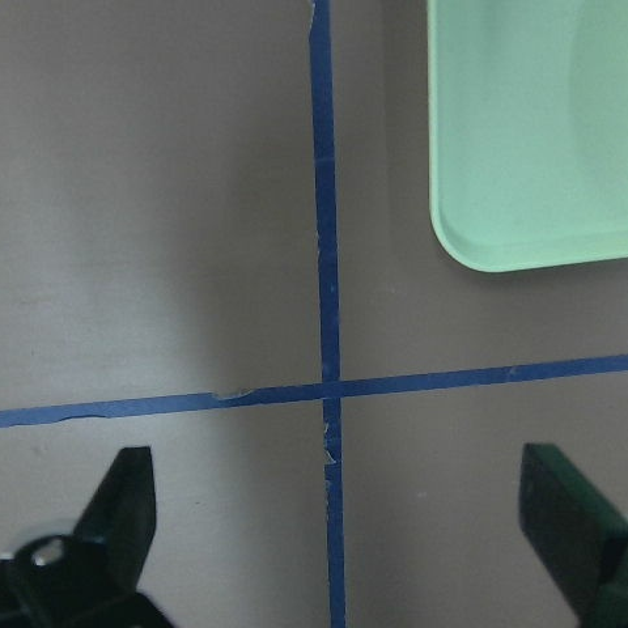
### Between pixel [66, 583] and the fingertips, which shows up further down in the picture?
pixel [66, 583]

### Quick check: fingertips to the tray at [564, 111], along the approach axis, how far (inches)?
6.4 in

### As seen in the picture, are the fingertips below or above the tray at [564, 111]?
below

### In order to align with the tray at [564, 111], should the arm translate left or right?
right

